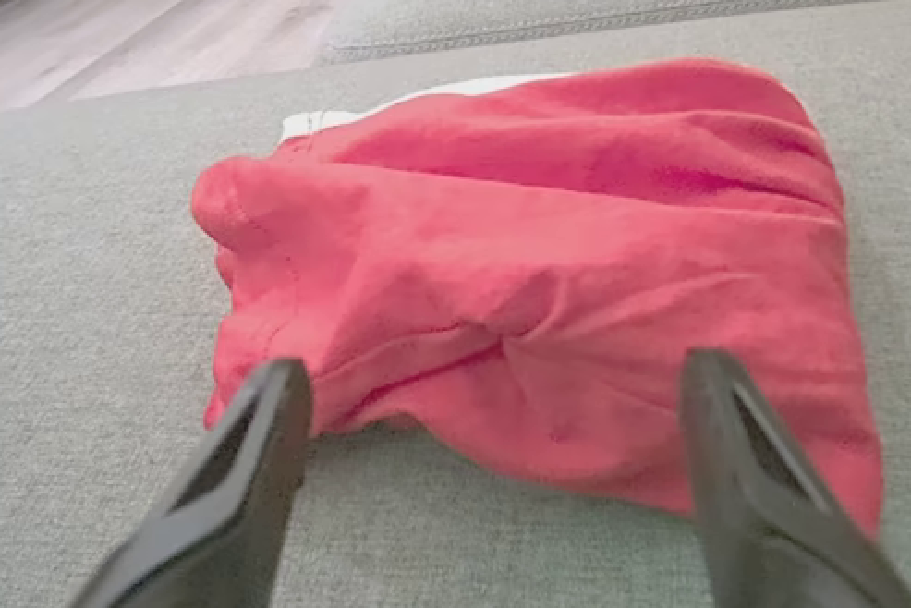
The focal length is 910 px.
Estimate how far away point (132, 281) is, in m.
0.311
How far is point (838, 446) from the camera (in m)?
0.180
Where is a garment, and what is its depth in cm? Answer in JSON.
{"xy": [492, 250], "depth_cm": 18.6}
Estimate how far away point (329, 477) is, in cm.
22.4
